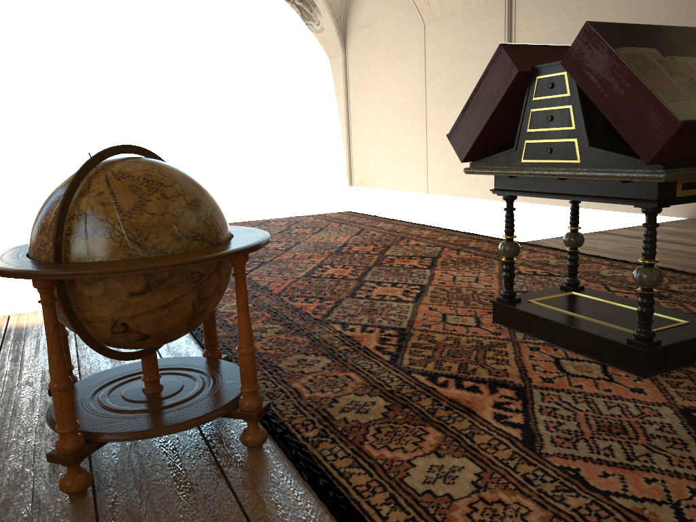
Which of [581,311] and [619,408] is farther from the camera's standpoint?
[581,311]

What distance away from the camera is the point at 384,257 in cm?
734

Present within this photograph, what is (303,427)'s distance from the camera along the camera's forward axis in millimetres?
3018

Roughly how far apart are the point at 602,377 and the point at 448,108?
12114 mm

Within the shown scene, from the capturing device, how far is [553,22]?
449 inches

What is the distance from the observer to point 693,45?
336cm

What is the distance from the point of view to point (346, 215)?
11728mm

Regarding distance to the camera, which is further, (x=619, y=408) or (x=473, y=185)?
(x=473, y=185)

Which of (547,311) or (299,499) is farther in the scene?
(547,311)

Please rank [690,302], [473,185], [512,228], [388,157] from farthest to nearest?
[388,157], [473,185], [690,302], [512,228]

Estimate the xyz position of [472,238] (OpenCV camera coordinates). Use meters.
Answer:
(1.72, -0.47, 8.36)

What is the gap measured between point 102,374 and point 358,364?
1.50 metres

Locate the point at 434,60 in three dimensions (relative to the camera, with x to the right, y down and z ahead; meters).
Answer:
(2.14, -5.23, 14.85)

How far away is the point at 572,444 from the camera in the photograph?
2.72 metres

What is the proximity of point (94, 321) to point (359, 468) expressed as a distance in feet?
4.24

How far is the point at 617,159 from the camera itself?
10.6 ft

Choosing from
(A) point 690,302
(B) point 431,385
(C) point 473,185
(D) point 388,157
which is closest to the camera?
(B) point 431,385

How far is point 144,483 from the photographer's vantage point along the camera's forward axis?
2.61 meters

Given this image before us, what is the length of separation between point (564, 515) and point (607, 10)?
1037cm

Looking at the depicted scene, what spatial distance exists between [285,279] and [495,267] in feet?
7.38

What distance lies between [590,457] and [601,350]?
120 centimetres

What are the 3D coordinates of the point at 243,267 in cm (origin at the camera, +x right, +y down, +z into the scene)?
(-47, -3, 270)

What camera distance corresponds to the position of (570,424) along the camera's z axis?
2.91 meters
